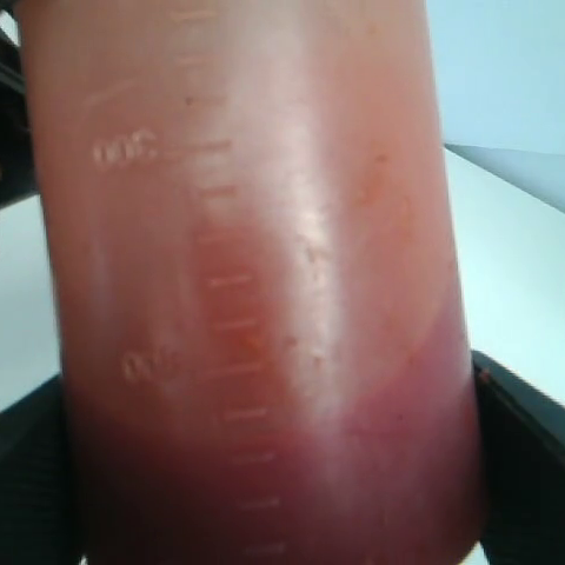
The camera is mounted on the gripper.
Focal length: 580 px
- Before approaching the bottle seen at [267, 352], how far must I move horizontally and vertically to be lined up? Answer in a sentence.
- Correction is 0.3 cm left and 3.7 cm up.
